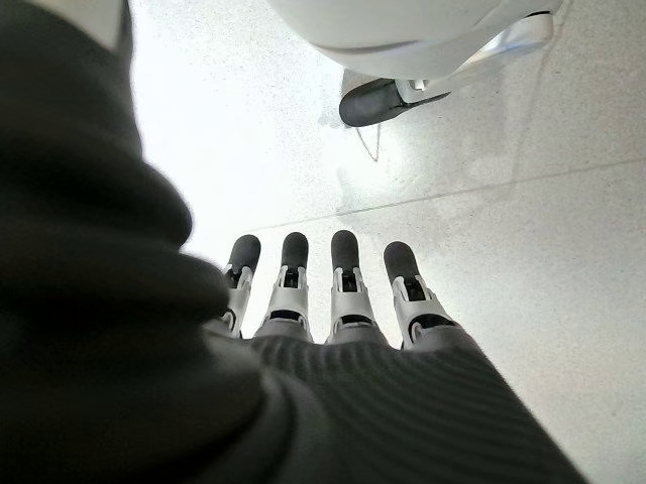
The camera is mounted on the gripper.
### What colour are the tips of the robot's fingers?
Black or dark grey

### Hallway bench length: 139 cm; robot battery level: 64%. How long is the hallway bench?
139 cm

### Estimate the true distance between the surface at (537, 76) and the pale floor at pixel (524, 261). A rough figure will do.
29 cm.

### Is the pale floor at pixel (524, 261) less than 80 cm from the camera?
Yes.

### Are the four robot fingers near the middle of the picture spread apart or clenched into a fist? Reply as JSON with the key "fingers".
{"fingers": "spread apart"}

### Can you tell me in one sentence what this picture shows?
A robot hand with four extended fingers is seen from its wrist above a pale floor, with a dark ribbed surface in the foreground and a white robotic part at the top.

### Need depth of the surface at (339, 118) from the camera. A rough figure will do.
48 cm.

